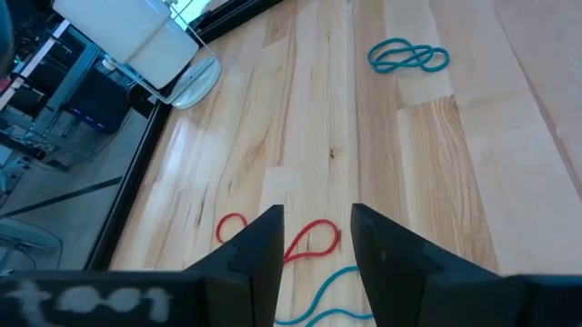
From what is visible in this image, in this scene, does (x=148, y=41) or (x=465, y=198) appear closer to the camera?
(x=465, y=198)

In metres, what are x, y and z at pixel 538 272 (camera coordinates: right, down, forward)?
(0.126, 0.054, 0.149)

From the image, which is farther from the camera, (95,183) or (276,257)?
(95,183)

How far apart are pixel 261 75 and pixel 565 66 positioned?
0.302 m

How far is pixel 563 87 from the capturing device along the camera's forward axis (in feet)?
0.609

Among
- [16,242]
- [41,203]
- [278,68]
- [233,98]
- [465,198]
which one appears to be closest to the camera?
[465,198]

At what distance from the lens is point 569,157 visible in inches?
6.53

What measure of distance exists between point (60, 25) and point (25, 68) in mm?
690

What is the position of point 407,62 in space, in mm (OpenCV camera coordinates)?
(104, -95, 266)

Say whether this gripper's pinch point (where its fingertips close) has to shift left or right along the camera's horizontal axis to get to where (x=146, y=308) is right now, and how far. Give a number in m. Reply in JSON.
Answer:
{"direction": "left", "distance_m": 0.028}

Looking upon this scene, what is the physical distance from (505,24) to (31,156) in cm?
400.9

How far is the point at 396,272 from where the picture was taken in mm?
71

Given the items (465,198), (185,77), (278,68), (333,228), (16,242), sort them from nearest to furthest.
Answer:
(465,198), (333,228), (278,68), (185,77), (16,242)

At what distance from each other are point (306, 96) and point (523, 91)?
0.189 metres

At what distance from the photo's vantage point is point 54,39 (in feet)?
9.554

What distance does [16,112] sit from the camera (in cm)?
268.1

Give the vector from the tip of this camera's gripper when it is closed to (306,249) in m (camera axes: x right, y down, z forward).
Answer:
(0.001, 0.045, 0.118)

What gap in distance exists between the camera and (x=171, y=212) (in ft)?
1.141

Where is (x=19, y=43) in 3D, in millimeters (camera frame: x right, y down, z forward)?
(-2705, -1222, 2892)

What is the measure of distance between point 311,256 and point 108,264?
0.935 ft

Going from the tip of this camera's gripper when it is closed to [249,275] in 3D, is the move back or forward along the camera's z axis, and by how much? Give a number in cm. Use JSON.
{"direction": "back", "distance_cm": 5.1}

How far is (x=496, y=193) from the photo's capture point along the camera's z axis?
0.580 ft

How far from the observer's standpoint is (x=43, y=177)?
11.465ft

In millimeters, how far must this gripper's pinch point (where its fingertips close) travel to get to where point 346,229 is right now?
115

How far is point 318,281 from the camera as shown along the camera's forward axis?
0.687ft

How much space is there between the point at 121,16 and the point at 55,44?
3519 millimetres

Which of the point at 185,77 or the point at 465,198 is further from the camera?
the point at 185,77
